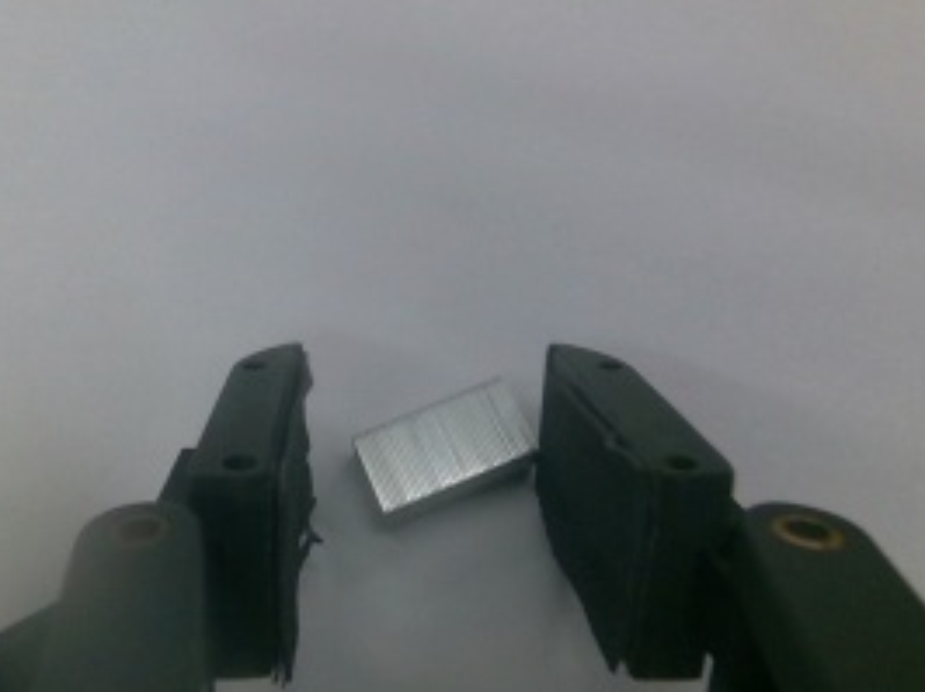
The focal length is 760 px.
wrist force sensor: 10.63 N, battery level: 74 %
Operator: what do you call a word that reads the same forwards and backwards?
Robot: a word like that is called a palindrome.
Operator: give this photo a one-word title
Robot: grasping
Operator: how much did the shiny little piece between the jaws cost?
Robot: can't tell from a photo
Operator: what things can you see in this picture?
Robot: two dark gripper fingers and a small ridged silvery block on a plain pale surface.
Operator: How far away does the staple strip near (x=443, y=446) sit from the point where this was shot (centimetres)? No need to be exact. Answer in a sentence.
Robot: The photo places the staple strip near (x=443, y=446) at a depth of 11 cm.
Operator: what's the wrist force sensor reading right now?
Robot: the wrist force sensor reads 10.63 N.
